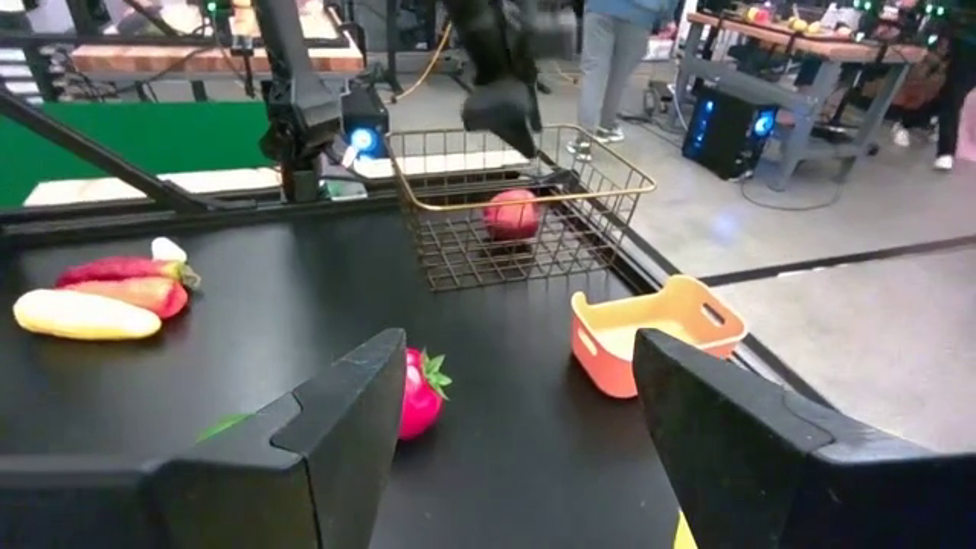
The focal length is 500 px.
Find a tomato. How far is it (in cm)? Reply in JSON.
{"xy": [424, 397], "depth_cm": 37.2}
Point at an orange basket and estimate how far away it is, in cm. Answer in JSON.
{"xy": [687, 311], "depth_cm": 52.2}
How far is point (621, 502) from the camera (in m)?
0.369
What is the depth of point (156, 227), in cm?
61.7
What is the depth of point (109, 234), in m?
0.601
